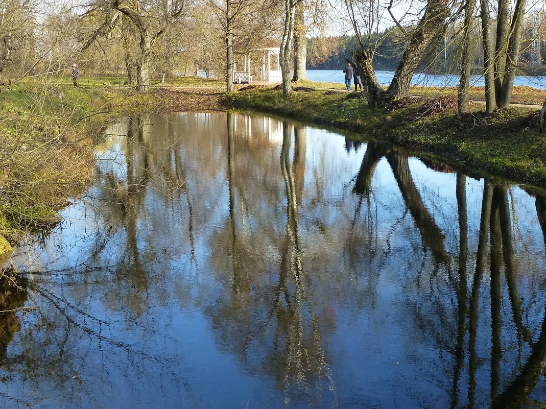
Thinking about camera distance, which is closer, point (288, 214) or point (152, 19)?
point (288, 214)

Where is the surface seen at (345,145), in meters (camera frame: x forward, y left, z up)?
(20.61, -2.52, 2.04)

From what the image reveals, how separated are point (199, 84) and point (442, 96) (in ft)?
101

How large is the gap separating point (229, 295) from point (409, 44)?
14220 millimetres

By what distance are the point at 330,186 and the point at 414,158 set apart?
4541mm

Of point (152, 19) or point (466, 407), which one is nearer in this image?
point (466, 407)

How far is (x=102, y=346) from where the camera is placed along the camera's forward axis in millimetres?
6574

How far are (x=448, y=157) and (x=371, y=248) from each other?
29.1 feet

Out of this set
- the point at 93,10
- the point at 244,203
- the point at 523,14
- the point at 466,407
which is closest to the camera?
the point at 466,407

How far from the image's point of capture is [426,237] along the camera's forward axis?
10.2 m

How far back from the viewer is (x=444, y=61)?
1561 cm

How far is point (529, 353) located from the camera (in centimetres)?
619

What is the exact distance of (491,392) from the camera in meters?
5.46

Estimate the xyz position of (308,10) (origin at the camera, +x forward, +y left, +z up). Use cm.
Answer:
(3444, -207, 1125)

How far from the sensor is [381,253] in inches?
375

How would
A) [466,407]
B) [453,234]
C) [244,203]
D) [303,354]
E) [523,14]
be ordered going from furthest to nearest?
[523,14] > [244,203] > [453,234] > [303,354] > [466,407]

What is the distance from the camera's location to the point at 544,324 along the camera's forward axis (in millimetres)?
6875

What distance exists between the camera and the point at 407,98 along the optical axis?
23297 mm

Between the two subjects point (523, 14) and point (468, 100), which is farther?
point (468, 100)

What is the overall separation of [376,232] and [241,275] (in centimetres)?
317

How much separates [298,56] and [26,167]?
130 feet

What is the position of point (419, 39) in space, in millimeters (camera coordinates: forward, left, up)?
(18953, -4676, 5263)

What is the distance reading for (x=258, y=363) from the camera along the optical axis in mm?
6098
